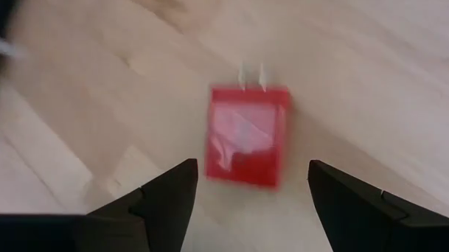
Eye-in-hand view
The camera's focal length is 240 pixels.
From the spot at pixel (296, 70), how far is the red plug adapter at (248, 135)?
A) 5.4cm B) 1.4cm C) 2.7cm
A

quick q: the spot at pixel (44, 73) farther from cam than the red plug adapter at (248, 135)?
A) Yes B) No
A

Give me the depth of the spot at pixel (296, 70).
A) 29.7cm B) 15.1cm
B

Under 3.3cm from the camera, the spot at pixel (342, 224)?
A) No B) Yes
A

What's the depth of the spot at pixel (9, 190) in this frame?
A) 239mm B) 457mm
A

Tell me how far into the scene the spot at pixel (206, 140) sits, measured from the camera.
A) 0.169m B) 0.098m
A

